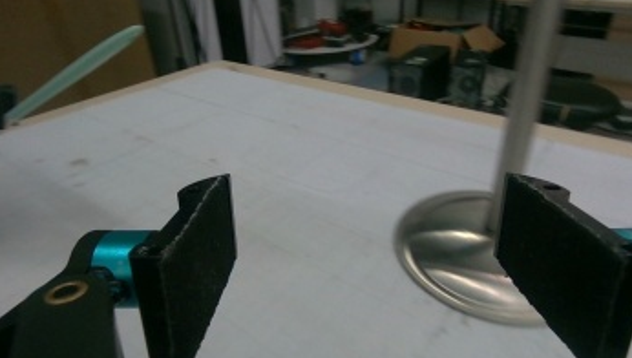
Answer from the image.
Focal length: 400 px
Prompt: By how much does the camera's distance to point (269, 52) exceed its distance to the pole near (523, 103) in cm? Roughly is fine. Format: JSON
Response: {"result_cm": 242}

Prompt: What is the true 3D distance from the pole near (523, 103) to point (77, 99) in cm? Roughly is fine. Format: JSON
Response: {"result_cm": 200}

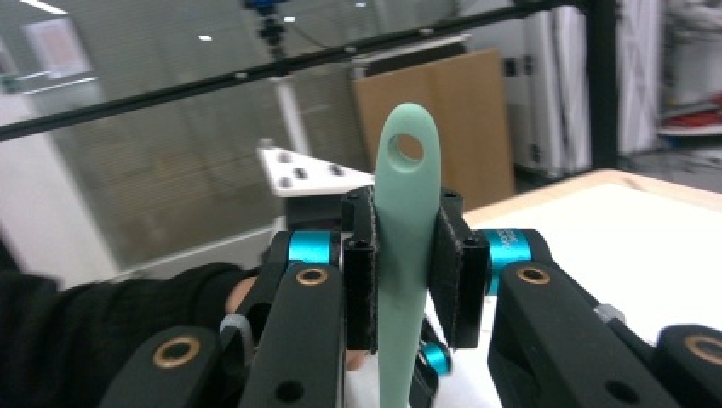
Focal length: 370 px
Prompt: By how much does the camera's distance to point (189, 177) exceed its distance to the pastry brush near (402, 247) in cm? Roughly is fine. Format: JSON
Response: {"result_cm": 230}

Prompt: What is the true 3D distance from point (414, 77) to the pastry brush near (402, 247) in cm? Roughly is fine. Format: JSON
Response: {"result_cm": 185}

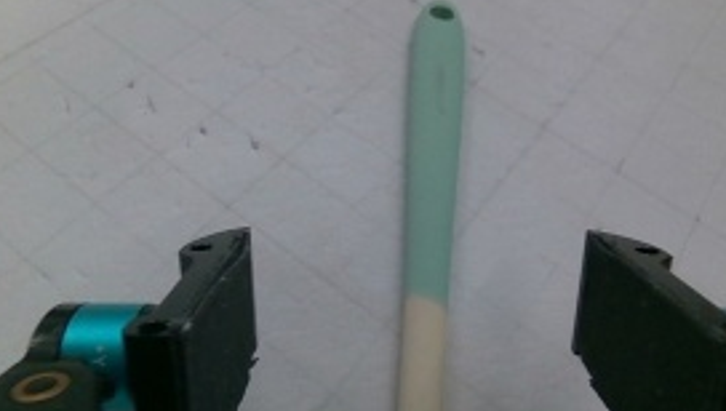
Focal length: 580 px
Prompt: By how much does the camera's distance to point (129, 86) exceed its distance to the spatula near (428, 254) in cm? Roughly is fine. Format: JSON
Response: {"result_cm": 2}

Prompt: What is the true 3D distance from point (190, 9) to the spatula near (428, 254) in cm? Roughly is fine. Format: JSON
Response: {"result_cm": 11}

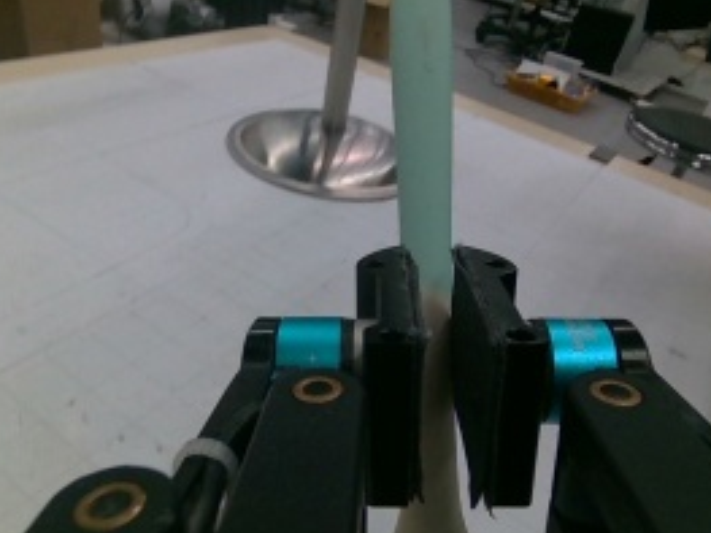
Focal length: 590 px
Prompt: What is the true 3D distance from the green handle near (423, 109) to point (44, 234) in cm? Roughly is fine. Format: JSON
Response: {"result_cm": 26}

